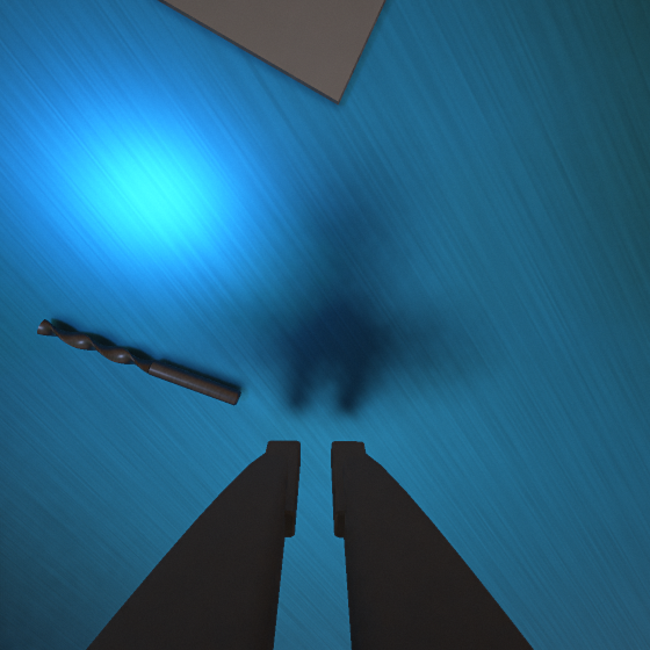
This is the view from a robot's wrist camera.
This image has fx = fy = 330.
What's the distance from my viewpoint to the spot at pixel (308, 345)? Report lengths in meters. Leave out the unit.

0.094

Work out how far the spot at pixel (197, 158) is from the camera's viewpoint. Report lengths in meters. Leave out the unit.

0.081

which is deeper the spot at pixel (327, 294) or the spot at pixel (80, 606)

spot at pixel (80, 606)

Which of the spot at pixel (64, 362) and the spot at pixel (368, 0) is the camera farther from?

spot at pixel (64, 362)

What is the depth value of the spot at pixel (456, 290)? Report lengths in meters. Leave out the unit.

0.087

So how far is the spot at pixel (456, 290) from the spot at pixel (327, 294)? Report lengths in meters. Leave out the unit.

0.034

